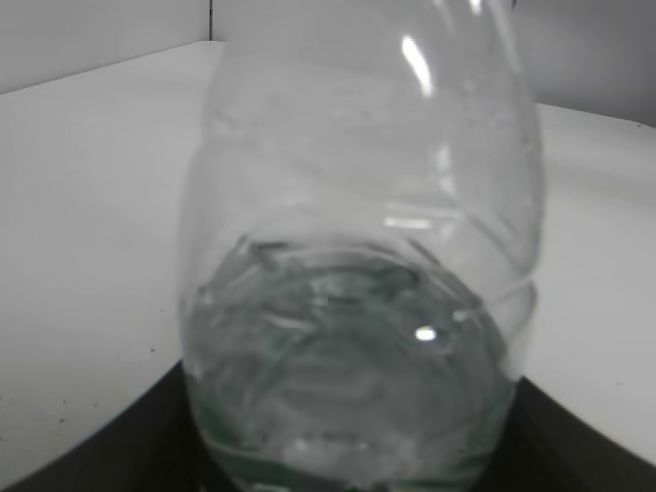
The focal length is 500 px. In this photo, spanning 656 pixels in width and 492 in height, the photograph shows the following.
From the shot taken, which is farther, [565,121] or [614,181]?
[565,121]

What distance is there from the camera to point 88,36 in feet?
1.627

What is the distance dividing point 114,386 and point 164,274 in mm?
70

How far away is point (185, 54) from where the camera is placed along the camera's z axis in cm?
60.7

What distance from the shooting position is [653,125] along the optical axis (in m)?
0.575

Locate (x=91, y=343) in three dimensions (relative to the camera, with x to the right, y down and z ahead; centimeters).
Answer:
(-9.0, 4.4, 19.3)

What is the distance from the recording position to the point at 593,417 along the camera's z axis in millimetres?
192

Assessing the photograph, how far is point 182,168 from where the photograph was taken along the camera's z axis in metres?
0.340

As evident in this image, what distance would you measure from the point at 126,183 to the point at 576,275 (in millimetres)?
266

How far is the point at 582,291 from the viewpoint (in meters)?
0.265

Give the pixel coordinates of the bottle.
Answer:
(360, 256)

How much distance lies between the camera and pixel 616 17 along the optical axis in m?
0.551

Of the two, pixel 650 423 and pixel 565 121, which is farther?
pixel 565 121

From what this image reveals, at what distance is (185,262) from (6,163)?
153mm

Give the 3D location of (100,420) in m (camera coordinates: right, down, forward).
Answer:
(-0.073, 0.061, 0.163)

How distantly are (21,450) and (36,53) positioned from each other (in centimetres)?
40.1

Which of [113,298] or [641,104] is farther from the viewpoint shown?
[641,104]

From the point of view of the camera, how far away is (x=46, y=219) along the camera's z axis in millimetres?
265
